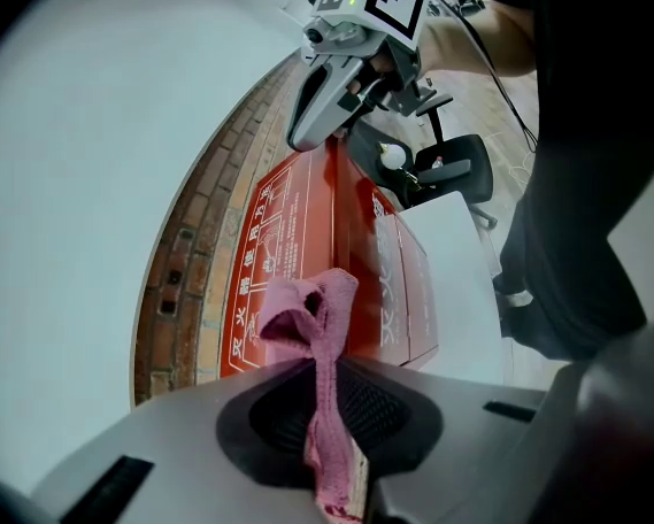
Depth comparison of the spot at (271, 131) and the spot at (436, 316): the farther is the spot at (271, 131).
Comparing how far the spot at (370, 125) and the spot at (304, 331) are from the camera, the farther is the spot at (370, 125).
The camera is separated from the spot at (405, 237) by 37.5 centimetres.
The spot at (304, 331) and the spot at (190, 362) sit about 43.3 centimetres from each other.
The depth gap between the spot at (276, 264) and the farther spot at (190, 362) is 13.7 centimetres.
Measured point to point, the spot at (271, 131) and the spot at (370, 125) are 64.6 centimetres apart.
